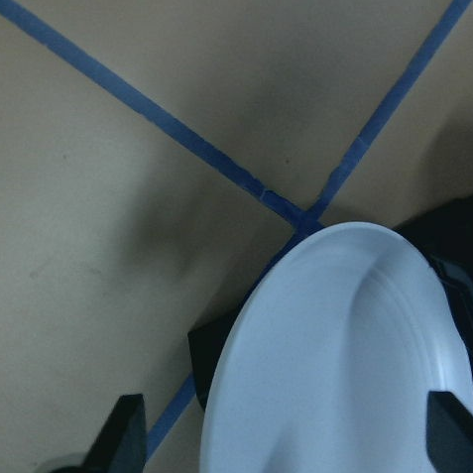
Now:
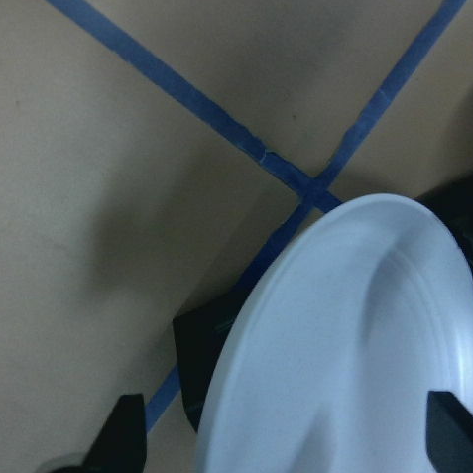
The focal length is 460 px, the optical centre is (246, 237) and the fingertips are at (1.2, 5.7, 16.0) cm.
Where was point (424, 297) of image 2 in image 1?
[405, 312]
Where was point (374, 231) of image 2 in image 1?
[354, 253]
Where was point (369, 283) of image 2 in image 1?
[353, 298]
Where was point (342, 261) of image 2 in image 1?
[326, 278]
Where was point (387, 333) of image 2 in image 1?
[370, 342]
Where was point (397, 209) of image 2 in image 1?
[368, 235]
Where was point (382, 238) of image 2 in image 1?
[362, 259]
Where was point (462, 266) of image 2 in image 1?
[436, 284]
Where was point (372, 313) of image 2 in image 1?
[356, 324]
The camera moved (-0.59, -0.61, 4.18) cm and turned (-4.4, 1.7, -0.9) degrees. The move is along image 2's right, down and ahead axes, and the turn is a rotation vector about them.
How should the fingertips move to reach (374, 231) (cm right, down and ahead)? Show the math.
Same point in image 1: (354, 253)
Lens distortion: small
Without the rotation = (354, 253) rotated by (4.4, -1.7, 0.9) degrees = (340, 219)
Disparity in x = 340 - 374 = -34 px
Pixels from centre = 340 - 246 = 94 px
Depth = (focal length · move right - pixels from centre · move ahead) / disparity = (460 · (-0.59) - 94 · 4.18) / (-34) = (-271.4 - 392.92) / (-34) = -664.32 / (-34) = 19.5 cm
Right of the camera = (x - centre x) · depth / focal length = (374 - 246) · 19.5 / 460 = 5.4 cm
Down from the camera = (y - centre y) · depth / focal length = (231 - 237) · 19.5 / 460 = -0.3 cm
From the fingertips = (right, down, depth) - fingertips = (5.4, -0.3, 19.5) - (1.2, 5.7, 16.0) = (4.2, -6.0, 3.5) cm
Between the fingers? no
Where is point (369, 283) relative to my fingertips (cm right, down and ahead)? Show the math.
Same point in image 1: (353, 298)
Lens distortion: small
Without the rotation = (353, 298) rotated by (4.4, -1.7, 0.9) degrees = (337, 264)
Disparity in x = 337 - 369 = -32 px
Pixels from centre = 337 - 246 = 91 px
Depth = (focal length · move right - pixels from centre · move ahead) / disparity = (460 · (-0.59) - 91 · 4.18) / (-32) = (-271.4 - 380.38) / (-32) = -651.78 / (-32) = 20.4 cm
Right of the camera = (x - centre x) · depth / focal length = (369 - 246) · 20.4 / 460 = 5.5 cm
Down from the camera = (y - centre y) · depth / focal length = (283 - 237) · 20.4 / 460 = 2.0 cm
From the fingertips = (right, down, depth) - fingertips = (5.5, 2.0, 20.4) - (1.2, 5.7, 16.0) = (4.3, -3.7, 4.4) cm
Between the fingers? no
